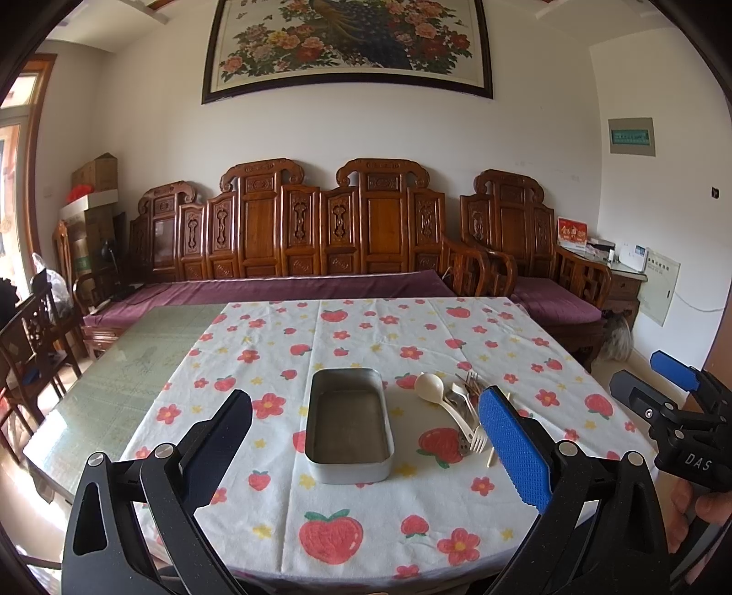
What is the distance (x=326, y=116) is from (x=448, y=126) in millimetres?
708

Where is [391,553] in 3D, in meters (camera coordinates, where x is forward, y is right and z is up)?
(0.244, 0.032, -0.290)

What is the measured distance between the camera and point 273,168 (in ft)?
4.524

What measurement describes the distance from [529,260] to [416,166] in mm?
903

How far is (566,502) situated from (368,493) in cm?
35.3

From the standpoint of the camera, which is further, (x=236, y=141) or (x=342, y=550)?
(x=236, y=141)

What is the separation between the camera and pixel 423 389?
52.0cm

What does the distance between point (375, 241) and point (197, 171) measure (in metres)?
1.213

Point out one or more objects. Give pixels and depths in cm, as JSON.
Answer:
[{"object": "bare tin", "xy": [349, 428], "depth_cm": 44.2}, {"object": "utensils", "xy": [462, 412], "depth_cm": 46.3}]

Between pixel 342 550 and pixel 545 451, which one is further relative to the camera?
pixel 342 550

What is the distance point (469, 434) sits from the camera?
404 mm

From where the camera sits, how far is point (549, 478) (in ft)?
0.184

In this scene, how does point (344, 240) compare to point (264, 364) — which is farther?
point (344, 240)

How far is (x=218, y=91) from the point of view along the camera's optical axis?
1147 mm

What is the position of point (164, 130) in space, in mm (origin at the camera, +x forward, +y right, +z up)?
(1213, -1341, 1203)

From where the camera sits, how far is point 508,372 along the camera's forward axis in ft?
1.863

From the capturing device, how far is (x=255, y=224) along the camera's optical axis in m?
1.461

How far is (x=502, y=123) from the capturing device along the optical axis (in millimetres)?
1316
